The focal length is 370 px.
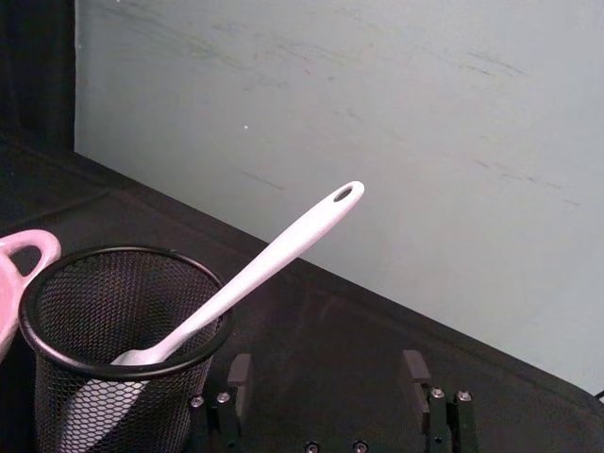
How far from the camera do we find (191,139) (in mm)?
781

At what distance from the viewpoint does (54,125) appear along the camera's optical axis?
0.806 metres

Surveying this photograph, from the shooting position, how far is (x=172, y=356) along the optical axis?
0.649 ft

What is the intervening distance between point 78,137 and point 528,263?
997mm

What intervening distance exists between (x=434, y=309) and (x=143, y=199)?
59.1 centimetres

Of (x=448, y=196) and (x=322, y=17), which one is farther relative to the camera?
(x=448, y=196)

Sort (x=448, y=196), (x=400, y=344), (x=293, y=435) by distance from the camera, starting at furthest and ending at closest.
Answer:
(x=448, y=196) → (x=400, y=344) → (x=293, y=435)

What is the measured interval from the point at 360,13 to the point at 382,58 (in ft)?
0.261

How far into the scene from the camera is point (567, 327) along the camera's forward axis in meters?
0.685

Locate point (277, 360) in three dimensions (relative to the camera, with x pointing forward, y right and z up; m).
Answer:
(0.309, -0.020, -0.111)

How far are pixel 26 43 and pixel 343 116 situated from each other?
0.642 metres

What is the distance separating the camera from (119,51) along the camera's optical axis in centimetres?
76.1

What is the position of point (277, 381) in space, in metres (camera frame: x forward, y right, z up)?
(0.292, -0.019, -0.122)

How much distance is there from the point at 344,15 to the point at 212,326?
59.4 centimetres

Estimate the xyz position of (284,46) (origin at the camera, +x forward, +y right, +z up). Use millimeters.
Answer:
(658, -30, 321)

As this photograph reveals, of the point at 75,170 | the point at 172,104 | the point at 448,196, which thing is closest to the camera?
the point at 75,170

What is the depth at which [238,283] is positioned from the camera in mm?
184

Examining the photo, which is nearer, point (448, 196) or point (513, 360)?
point (513, 360)

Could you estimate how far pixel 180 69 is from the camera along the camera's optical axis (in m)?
0.733

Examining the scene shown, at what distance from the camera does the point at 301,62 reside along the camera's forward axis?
0.659 m

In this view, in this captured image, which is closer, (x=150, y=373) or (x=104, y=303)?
(x=150, y=373)

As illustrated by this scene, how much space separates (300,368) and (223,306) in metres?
0.152

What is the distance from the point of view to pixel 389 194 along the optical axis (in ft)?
2.282
